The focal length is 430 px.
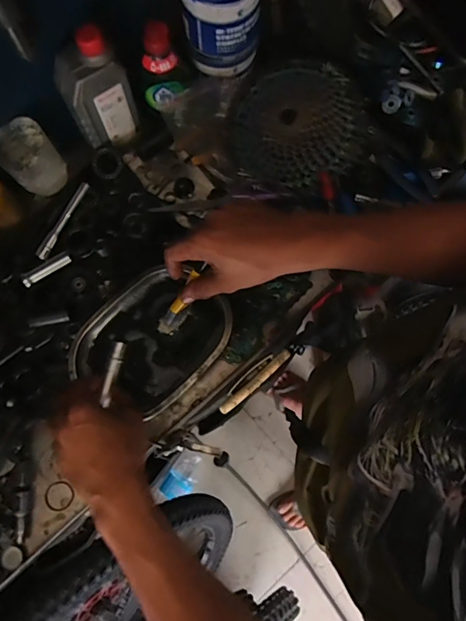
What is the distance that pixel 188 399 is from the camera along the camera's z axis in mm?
565

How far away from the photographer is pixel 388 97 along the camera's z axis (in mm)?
580

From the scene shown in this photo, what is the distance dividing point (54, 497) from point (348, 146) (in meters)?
0.608

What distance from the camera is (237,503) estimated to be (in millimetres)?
1302

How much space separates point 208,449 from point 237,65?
0.537 metres

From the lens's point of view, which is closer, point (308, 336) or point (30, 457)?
point (30, 457)

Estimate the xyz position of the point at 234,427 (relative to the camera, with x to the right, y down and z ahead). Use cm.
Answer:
(0.4, 37.2, 136.7)

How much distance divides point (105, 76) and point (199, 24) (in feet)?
0.442

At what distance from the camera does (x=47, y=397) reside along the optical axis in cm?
55.8

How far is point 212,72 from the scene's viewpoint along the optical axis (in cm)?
61.1

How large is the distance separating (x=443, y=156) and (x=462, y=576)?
0.535 m

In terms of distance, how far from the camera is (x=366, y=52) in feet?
2.033

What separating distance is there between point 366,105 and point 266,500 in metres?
1.130

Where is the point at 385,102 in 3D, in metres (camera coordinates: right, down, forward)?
(0.207, -0.282, 0.584)

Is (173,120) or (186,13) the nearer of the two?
(186,13)

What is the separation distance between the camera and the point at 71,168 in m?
0.650

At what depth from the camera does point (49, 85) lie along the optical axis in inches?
22.45

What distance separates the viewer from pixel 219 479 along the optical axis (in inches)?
51.29

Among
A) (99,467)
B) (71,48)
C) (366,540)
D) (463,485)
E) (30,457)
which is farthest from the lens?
(30,457)

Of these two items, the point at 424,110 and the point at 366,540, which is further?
the point at 424,110

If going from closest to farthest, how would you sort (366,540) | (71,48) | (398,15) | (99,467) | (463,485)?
(463,485)
(366,540)
(99,467)
(71,48)
(398,15)

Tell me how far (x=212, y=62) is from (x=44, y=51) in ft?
0.699

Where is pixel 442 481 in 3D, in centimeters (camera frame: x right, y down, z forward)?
(13.0, 10.6, 26.7)
